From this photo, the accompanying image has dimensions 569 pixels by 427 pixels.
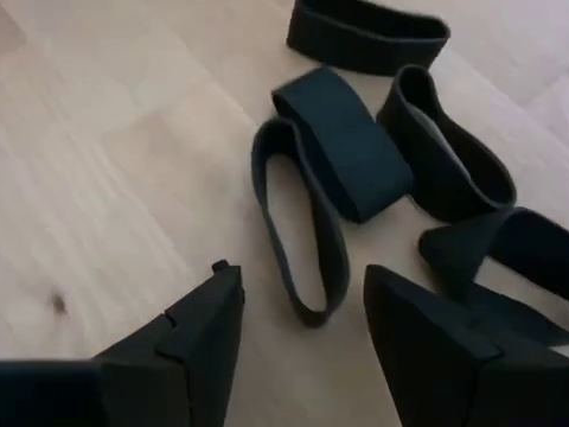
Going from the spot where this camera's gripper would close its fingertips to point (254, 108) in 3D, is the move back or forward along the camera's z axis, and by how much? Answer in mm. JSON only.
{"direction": "forward", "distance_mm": 22}

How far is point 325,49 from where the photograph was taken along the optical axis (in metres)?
0.14

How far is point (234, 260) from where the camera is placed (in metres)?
0.11

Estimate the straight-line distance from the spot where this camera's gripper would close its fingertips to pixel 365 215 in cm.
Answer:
2.8

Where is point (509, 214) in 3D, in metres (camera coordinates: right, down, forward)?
(0.065, 0.000, 0.113)

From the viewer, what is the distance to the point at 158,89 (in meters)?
0.13

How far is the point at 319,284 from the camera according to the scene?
0.11 meters

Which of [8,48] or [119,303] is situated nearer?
[119,303]

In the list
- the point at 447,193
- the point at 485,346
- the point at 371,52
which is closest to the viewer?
the point at 485,346

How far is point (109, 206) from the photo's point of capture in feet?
0.36

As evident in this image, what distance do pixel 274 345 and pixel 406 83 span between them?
0.10 m

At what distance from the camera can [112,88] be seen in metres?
0.12

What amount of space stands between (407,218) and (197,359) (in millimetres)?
87

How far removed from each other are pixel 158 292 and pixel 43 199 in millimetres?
44

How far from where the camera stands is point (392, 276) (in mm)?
97

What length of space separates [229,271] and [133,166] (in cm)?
4.7

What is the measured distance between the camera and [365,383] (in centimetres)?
10.4

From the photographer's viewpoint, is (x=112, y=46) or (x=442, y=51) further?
(x=442, y=51)

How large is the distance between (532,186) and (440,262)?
5.5 cm

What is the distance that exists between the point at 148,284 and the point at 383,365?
6.4 centimetres

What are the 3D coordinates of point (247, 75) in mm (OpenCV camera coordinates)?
(-14, -50, 137)

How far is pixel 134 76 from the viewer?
0.420 feet

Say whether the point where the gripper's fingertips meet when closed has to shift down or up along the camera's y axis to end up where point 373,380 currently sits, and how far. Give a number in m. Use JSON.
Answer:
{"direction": "down", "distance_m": 0.027}

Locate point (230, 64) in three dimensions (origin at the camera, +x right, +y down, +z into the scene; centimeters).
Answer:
(-2.0, -5.4, 13.7)

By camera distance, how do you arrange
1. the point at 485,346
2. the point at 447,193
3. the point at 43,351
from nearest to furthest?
1. the point at 485,346
2. the point at 43,351
3. the point at 447,193

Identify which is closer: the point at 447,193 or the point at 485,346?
the point at 485,346

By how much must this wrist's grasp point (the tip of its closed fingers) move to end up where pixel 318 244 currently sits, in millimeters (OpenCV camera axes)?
(6, -9, 7)
